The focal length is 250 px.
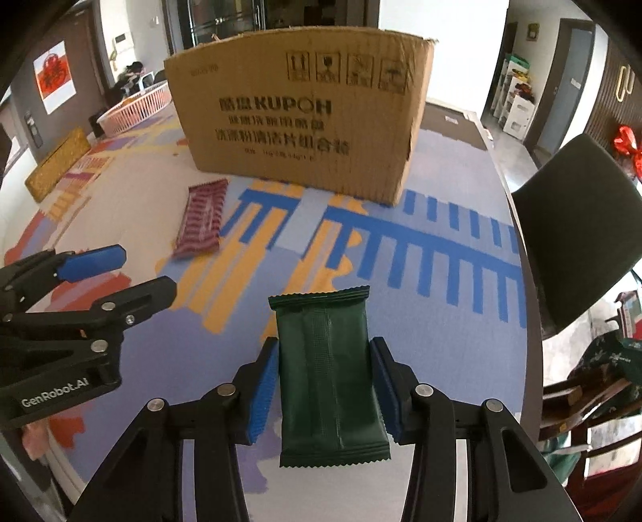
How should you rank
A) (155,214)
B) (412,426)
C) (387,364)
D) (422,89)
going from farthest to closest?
(155,214)
(422,89)
(387,364)
(412,426)

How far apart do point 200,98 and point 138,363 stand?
0.755ft

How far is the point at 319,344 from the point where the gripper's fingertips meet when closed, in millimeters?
19

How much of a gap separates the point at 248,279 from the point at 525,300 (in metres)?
0.232

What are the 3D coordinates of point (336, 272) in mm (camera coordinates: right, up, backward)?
(8, 3, -178)

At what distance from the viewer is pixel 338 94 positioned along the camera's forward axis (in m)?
0.136

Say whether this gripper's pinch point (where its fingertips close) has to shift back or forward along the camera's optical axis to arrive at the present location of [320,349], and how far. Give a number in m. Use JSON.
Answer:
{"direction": "back", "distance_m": 0.020}

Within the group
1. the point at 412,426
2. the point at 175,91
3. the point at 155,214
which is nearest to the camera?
the point at 412,426

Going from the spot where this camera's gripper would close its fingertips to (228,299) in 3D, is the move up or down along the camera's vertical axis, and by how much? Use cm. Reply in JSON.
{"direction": "up", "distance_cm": 2.0}

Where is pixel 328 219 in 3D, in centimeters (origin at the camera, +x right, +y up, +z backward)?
(0.3, 4.8, -20.6)

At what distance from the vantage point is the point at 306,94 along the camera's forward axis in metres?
0.142

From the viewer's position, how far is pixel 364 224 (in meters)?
0.203

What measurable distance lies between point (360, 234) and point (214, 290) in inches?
4.83

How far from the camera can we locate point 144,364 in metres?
0.137

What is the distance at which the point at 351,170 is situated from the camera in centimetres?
19.2

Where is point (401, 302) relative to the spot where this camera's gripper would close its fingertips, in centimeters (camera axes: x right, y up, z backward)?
(5.2, 1.8, -3.6)

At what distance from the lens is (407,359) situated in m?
0.144

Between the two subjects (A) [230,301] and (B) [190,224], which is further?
(B) [190,224]

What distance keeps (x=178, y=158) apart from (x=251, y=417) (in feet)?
1.165

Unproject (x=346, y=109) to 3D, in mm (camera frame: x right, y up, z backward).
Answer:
(16, 117, -145)

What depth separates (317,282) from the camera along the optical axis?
17.4cm

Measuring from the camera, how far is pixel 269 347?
0.105 metres

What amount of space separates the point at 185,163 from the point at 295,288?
0.826 feet

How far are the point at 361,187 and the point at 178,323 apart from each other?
185 millimetres

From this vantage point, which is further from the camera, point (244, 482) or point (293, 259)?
point (293, 259)

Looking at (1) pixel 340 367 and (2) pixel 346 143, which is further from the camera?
(2) pixel 346 143

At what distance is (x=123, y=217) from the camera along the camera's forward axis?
0.725ft
